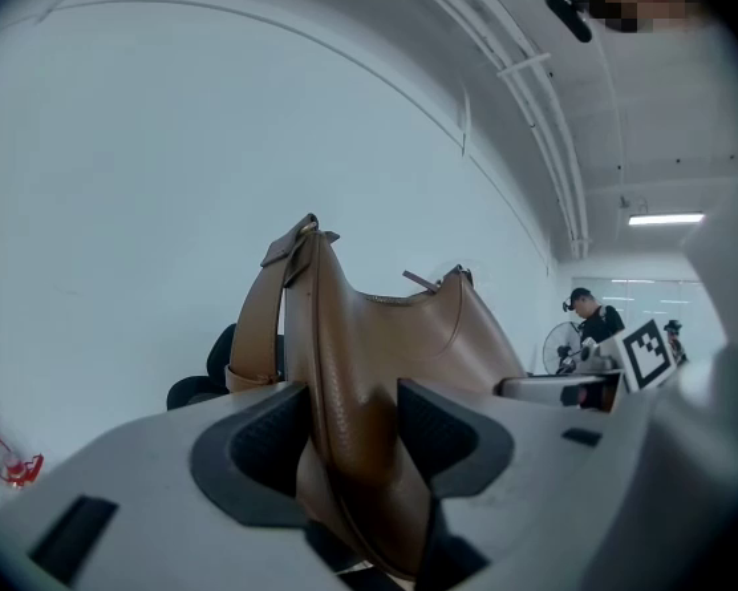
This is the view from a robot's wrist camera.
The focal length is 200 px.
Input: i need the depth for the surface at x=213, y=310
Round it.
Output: Around 41 cm
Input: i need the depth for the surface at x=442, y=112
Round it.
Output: Around 88 cm
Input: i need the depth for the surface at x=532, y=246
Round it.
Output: Around 188 cm
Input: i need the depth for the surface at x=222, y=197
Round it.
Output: Around 39 cm
